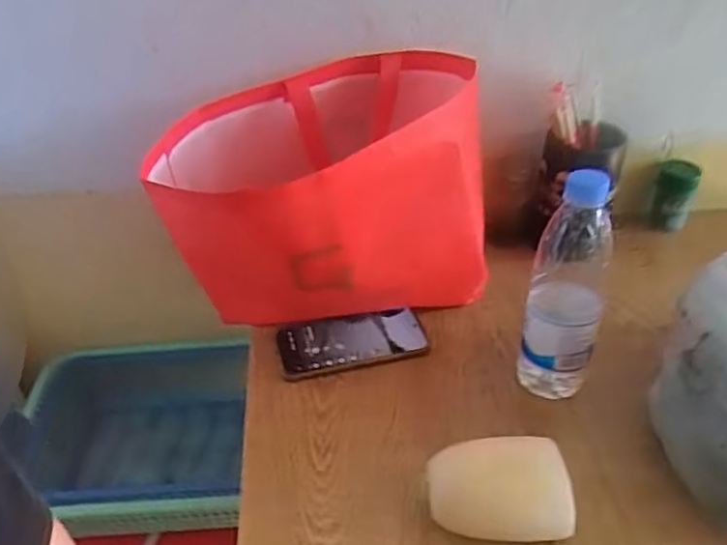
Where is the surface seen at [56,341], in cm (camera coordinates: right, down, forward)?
(-63.4, 14.3, 126.4)

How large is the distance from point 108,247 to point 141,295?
0.106 metres

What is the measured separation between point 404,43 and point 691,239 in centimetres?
47.2

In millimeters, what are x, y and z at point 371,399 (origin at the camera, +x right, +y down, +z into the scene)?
(8, 130, 652)

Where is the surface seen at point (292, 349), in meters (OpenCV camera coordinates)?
(-0.079, 0.085, 0.698)

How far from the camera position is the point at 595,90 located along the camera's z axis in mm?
819

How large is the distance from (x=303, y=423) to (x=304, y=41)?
0.494m

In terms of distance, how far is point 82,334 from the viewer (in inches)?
48.78

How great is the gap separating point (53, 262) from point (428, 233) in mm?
831

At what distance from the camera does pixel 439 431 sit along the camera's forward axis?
0.625m

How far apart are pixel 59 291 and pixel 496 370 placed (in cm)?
91.7

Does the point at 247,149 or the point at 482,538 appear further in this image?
the point at 247,149

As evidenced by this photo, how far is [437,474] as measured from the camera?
1.702 feet

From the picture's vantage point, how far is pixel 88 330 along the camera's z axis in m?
1.231

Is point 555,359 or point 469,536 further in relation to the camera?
point 555,359

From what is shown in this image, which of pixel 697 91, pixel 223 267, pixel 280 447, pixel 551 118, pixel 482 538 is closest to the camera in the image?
pixel 482 538

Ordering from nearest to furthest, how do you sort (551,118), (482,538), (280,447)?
(482,538) < (280,447) < (551,118)

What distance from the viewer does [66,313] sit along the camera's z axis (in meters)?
1.233

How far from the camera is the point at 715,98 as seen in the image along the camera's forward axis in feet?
3.018

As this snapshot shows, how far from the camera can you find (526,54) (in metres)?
0.841

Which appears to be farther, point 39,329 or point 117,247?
point 39,329

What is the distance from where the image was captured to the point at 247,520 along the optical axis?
540 mm

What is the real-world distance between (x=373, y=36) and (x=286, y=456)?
1.616ft
